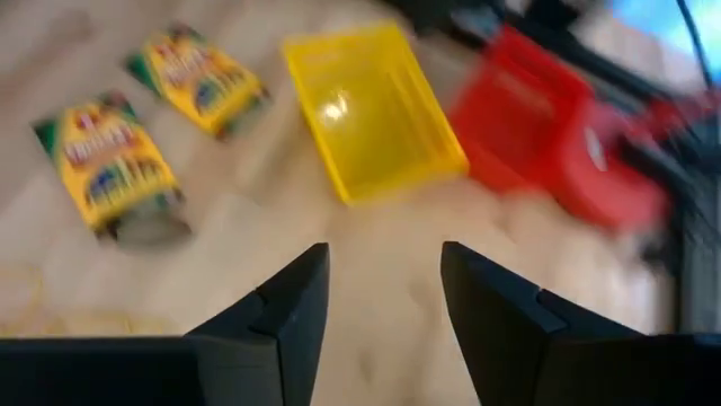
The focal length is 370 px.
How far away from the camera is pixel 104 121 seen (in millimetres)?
307

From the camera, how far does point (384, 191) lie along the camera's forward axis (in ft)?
1.01

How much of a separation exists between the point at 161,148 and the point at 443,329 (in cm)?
29.3

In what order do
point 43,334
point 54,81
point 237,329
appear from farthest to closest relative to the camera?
point 54,81 → point 43,334 → point 237,329

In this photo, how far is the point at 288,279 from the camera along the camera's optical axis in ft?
0.27

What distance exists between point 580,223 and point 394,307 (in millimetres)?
227

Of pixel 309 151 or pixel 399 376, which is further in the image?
pixel 309 151

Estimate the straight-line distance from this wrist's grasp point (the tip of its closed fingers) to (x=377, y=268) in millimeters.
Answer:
221

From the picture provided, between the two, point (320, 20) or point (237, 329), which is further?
point (320, 20)

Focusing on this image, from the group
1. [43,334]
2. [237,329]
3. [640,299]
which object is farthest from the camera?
[640,299]

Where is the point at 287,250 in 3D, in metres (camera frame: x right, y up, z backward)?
(-0.062, -0.040, -0.316)

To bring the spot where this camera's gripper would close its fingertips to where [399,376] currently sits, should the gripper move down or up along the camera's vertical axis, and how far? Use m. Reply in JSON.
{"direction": "down", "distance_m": 0.124}

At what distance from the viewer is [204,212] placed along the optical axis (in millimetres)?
311

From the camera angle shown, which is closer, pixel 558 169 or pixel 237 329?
pixel 237 329

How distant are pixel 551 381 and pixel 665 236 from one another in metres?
0.45

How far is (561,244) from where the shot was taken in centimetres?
37.6

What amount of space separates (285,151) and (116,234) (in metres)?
0.15

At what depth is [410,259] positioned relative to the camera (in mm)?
336

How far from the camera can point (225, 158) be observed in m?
0.33

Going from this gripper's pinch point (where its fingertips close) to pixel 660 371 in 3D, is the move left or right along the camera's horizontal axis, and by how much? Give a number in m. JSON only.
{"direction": "right", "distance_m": 0.022}

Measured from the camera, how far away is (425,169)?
1.027 feet

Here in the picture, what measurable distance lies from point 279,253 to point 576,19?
1.450ft

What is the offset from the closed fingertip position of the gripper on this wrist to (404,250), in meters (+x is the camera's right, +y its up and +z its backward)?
(0.031, -0.025, -0.229)

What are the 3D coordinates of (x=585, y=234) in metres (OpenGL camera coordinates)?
(0.238, -0.032, -0.386)

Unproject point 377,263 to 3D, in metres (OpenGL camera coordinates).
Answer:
(0.016, -0.053, -0.329)

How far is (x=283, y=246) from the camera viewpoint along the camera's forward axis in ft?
1.04

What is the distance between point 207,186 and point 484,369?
291 mm
